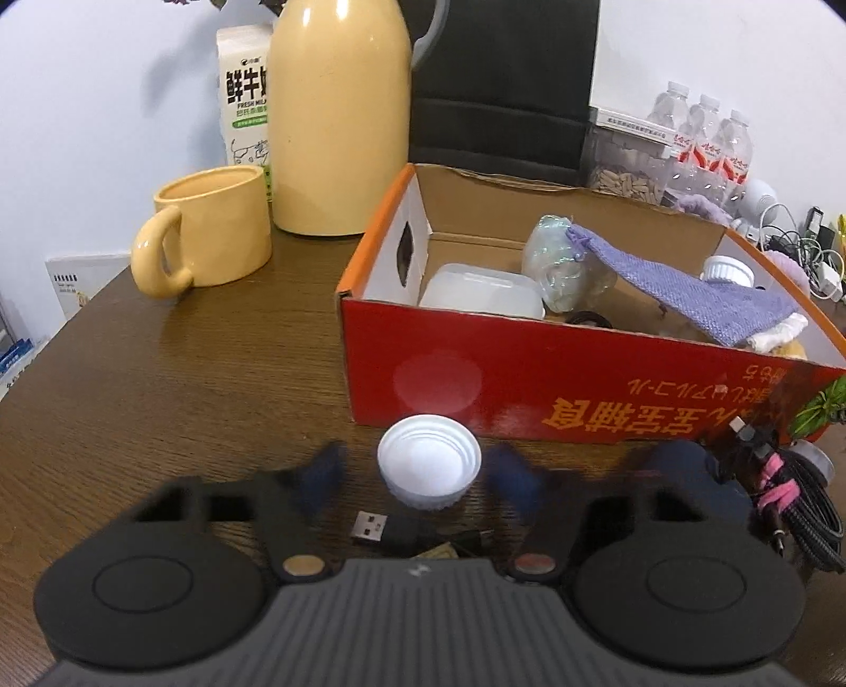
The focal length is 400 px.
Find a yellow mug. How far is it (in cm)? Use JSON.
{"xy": [210, 225], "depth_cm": 25.0}
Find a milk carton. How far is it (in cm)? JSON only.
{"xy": [242, 46], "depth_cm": 30.9}
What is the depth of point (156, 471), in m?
0.152
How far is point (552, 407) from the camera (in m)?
0.161
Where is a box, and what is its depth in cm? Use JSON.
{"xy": [509, 378], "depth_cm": 15.2}
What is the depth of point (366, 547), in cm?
13.8
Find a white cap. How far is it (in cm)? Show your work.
Pixel: (430, 456)
Edge pixels: (399, 500), (453, 421)
Apparent size = sqrt((453 - 399)^2 + (500 - 421)^2) = 96 px
Real size ≈ 3.7 cm
Distance from the camera = focal length * real size / apparent size = 400 * 3.7 / 96 = 15.4 cm
